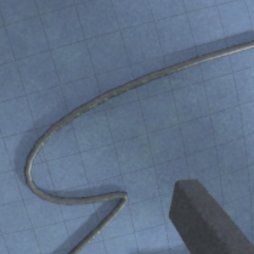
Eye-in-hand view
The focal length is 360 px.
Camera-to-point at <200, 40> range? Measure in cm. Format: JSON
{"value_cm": 21.3}
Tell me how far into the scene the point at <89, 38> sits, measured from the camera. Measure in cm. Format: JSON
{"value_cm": 20.1}
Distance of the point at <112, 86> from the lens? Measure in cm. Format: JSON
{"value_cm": 21.0}
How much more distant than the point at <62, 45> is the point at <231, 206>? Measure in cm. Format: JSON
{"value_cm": 4.2}
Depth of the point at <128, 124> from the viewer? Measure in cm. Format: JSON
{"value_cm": 21.6}
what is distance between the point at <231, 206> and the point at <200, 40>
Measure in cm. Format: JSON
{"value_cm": 11.3}
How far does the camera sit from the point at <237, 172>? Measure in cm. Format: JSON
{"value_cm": 23.6}
